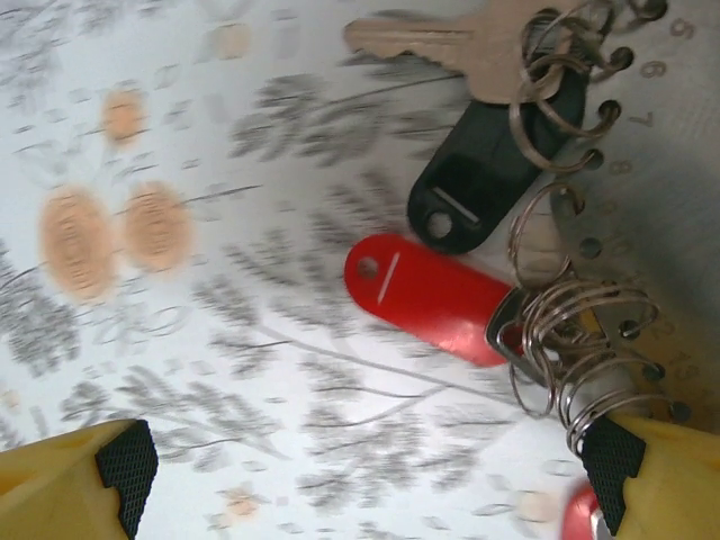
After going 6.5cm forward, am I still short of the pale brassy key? Nope.
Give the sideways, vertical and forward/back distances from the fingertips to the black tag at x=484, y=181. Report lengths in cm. 2.6cm right; 4.8cm up; 2.7cm forward.
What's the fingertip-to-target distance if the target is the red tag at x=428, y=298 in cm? 3.6cm.
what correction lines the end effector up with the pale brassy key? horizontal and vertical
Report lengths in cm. 1.9cm right; 7.6cm up.
